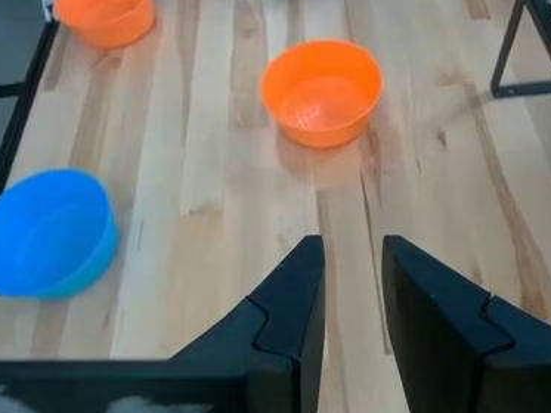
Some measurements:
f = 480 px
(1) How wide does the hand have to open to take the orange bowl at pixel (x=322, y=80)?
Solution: Approx. 11.6 cm.
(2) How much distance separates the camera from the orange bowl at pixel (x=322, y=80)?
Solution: Approx. 51.2 cm.
